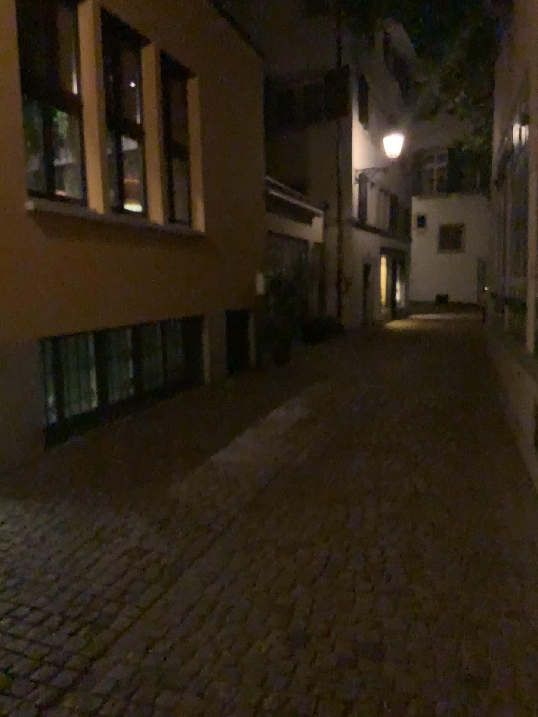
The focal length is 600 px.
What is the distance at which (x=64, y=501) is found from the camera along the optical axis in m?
4.06

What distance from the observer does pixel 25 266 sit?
490cm

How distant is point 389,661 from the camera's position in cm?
236

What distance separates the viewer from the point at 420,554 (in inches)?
126

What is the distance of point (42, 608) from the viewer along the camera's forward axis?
2.82 meters

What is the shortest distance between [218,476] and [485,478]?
1942mm

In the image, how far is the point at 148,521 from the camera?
3762 millimetres

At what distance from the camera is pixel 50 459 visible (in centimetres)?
488

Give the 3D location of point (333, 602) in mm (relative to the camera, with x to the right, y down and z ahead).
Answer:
(303, 1162, 2787)

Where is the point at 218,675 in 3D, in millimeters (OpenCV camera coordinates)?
(-190, 1254, 2332)

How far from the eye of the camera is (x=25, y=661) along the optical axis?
2441mm

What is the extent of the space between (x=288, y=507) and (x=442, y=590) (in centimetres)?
132

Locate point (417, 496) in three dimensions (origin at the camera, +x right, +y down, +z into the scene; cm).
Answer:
(100, 97, 404)

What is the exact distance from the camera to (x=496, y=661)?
2.32 meters

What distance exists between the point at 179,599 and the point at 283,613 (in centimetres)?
51

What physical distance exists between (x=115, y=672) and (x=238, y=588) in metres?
0.74
